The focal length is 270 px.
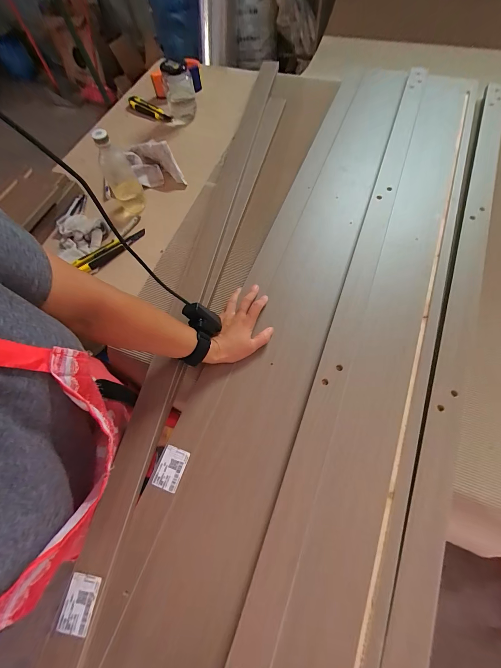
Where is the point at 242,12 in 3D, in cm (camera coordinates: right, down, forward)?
(-4.3, -174.5, 146.7)

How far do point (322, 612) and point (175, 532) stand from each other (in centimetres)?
22.4

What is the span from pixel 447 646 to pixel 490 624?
164 millimetres

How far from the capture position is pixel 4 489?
0.650 ft

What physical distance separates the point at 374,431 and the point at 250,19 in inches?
84.87

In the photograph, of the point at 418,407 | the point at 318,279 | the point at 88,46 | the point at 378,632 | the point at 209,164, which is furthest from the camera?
the point at 88,46

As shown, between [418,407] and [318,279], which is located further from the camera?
[318,279]

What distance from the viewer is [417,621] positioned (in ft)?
1.114

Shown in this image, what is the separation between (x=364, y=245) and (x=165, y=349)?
444 millimetres

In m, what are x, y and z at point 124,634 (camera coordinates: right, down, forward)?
(-0.167, 0.396, 0.356)

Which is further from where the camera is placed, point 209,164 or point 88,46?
point 88,46

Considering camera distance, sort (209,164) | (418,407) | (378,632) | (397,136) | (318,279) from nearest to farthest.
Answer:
(378,632) → (418,407) → (318,279) → (397,136) → (209,164)

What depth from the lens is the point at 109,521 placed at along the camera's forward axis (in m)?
0.398

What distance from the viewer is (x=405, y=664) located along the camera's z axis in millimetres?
327

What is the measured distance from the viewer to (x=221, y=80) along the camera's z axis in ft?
2.533

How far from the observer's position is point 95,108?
82.14 inches

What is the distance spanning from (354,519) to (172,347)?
35.9 cm

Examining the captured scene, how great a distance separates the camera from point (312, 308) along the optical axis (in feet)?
1.695

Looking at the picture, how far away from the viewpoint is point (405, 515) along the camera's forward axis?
393mm

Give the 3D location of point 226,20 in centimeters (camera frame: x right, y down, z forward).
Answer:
(-12.1, -158.5, 136.3)

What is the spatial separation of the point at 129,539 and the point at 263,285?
0.469m

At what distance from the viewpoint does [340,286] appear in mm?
530

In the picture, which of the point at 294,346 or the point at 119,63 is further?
the point at 119,63
